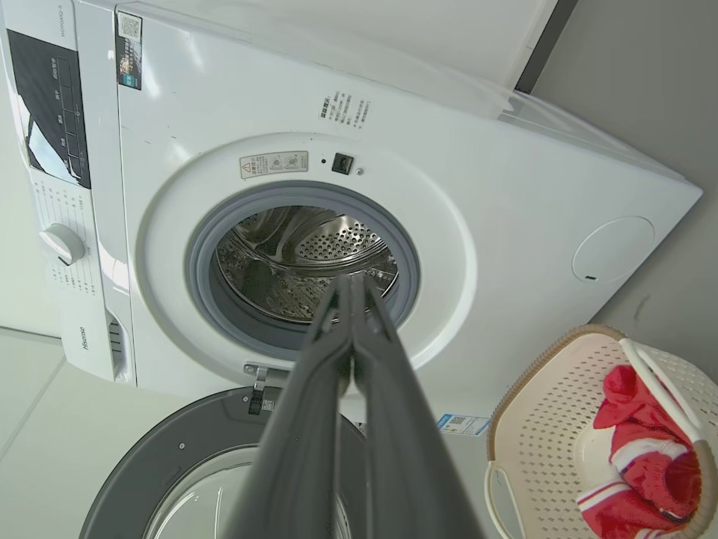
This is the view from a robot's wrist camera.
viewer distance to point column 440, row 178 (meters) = 0.436
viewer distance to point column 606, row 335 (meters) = 0.440
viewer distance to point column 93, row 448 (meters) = 1.089
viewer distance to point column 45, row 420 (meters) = 1.119
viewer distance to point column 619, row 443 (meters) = 0.466
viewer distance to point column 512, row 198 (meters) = 0.459
